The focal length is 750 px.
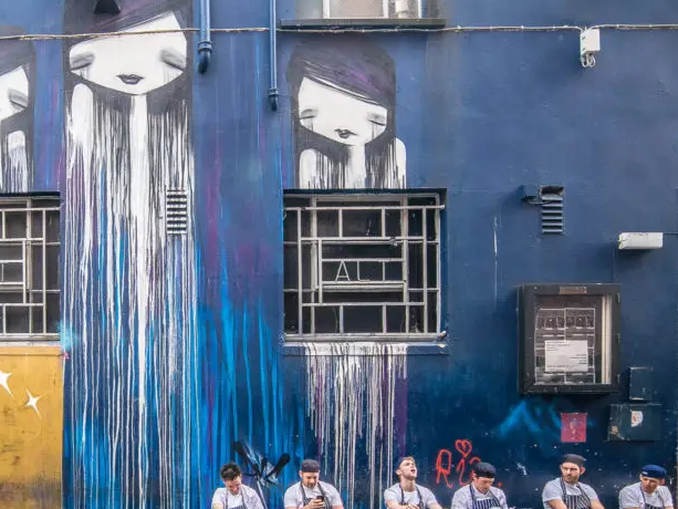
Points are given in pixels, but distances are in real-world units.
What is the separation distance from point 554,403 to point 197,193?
12.9 ft

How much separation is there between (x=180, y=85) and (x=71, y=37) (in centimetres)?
114

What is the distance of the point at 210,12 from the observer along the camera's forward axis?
281 inches

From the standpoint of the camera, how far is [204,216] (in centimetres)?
703

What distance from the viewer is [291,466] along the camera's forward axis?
23.0ft

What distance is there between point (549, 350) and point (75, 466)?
461 centimetres

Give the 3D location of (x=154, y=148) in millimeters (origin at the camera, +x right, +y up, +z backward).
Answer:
(-1761, 1006, -7027)

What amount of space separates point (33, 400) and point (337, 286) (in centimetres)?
310

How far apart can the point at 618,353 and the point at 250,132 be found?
405 centimetres

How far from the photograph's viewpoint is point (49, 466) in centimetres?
679

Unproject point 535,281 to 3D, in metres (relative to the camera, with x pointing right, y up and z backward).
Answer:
(1.86, -0.26, -7.35)

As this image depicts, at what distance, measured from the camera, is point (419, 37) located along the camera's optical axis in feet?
24.0

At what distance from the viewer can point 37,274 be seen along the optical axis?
7.06 m

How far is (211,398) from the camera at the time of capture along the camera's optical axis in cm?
693

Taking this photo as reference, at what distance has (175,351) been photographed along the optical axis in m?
6.94

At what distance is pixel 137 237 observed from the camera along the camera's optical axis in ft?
22.9

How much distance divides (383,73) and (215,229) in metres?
2.18

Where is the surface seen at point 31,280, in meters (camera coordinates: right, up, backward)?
(-2.99, -0.25, -7.03)
